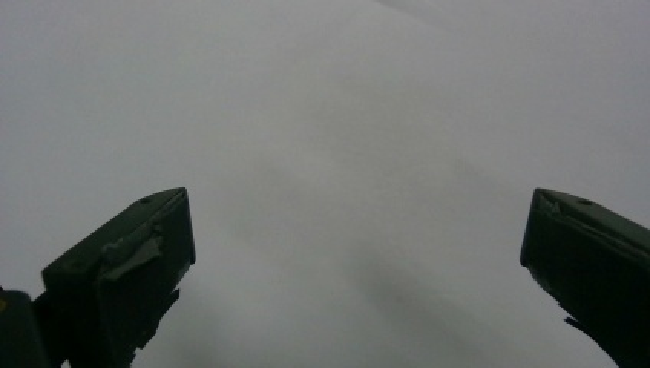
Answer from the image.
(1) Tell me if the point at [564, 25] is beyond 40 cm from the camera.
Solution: Nope
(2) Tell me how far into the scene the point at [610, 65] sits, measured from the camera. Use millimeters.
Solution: 193 mm
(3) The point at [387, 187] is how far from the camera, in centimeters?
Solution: 17.1 cm
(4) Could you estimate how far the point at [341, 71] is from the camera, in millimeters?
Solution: 205 mm
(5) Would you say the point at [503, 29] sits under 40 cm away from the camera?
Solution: Yep
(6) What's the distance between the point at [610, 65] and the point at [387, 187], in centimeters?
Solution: 15.4 cm
